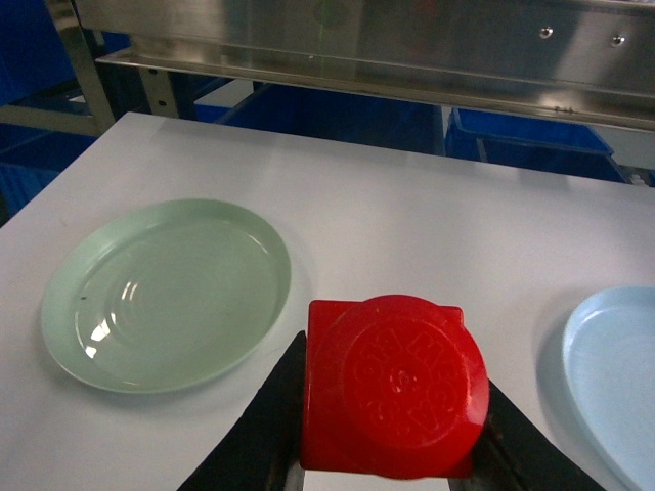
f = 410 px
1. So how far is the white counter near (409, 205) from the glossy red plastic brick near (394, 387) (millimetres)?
Approx. 368 mm
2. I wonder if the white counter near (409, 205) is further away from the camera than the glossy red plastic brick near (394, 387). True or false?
True
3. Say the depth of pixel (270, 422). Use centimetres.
Approx. 6.7 cm
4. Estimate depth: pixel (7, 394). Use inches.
Approx. 10.5 in
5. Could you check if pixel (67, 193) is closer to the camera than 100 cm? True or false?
True
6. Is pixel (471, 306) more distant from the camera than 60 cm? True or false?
False
